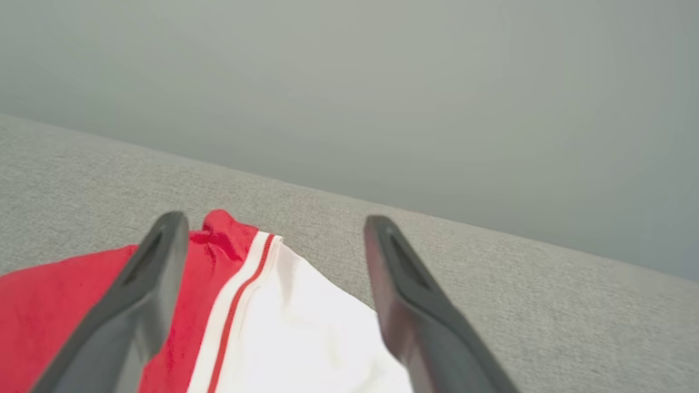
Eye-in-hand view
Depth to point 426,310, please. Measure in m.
0.086 metres

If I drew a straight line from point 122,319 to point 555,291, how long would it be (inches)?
12.1 inches

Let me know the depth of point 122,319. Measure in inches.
2.8 inches

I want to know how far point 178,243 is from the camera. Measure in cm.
9.3 centimetres

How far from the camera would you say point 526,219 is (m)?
0.553 metres

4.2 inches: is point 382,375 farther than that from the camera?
yes

